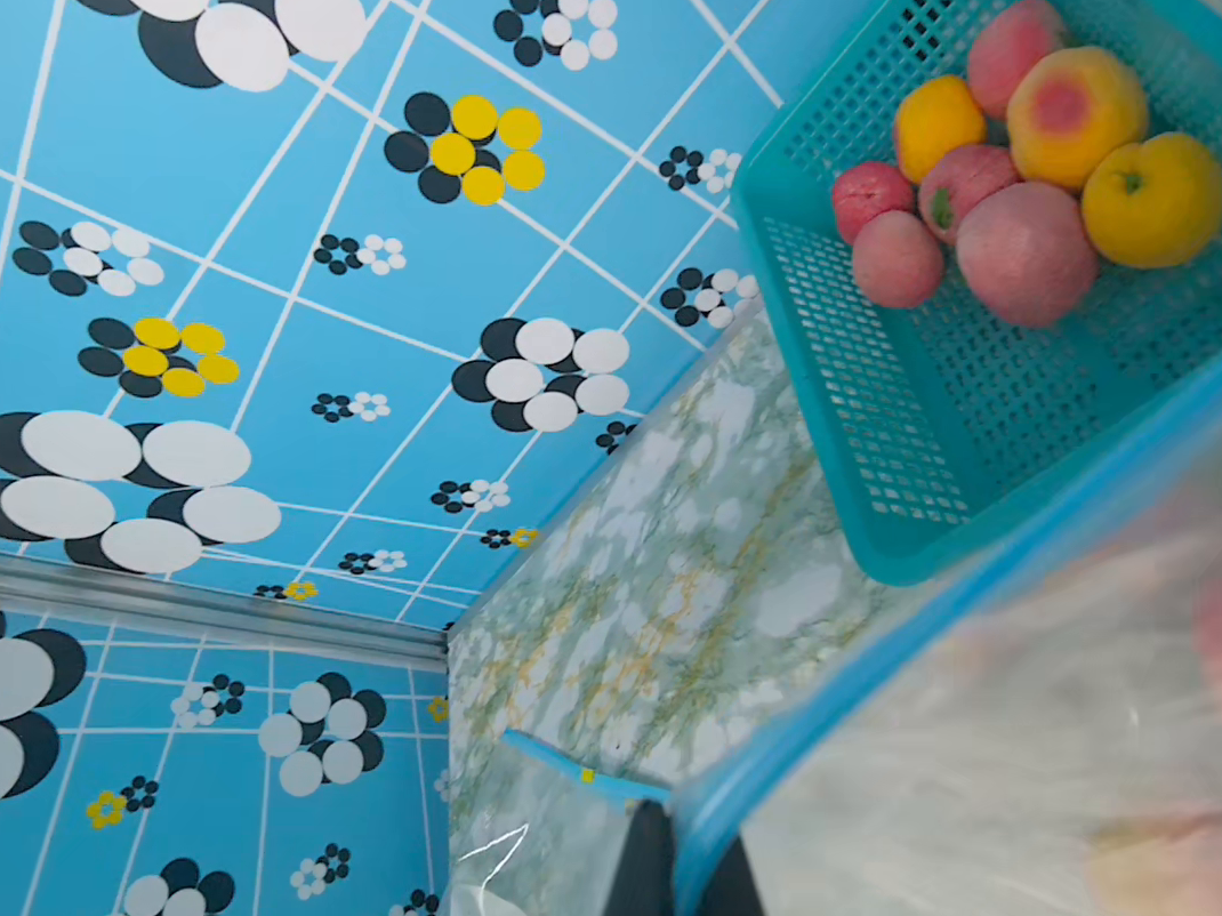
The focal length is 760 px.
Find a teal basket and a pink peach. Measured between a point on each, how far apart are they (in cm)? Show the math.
Teal basket: at (961, 411), depth ≈ 49.2 cm
Pink peach: at (1029, 259), depth ≈ 41.7 cm
Gap across the image ≈ 7.7 cm
Depth gap = 49.2 − 41.7 = 7.5 cm
Straight-line distance = √(gap across the image² + depth gap²) = √(7.7² + 7.5²) = 10.7 cm
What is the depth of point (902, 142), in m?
0.524
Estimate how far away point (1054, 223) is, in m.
0.414
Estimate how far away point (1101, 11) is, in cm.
43.2
